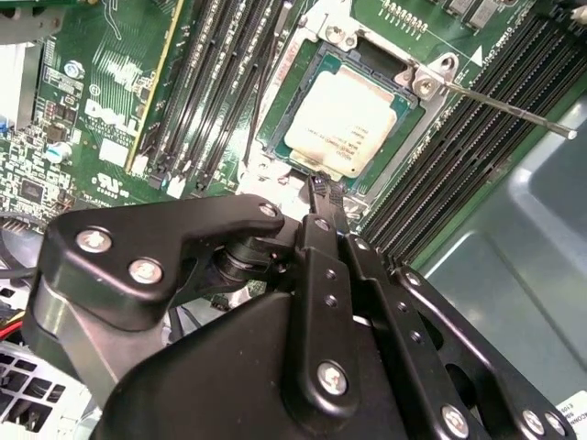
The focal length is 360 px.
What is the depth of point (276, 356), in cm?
7.2
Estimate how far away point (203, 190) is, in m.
0.19
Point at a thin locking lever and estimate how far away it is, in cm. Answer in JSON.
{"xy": [515, 113], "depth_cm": 11.9}
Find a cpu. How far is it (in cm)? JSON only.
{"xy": [344, 118], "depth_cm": 16.7}
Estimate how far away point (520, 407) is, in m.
0.09
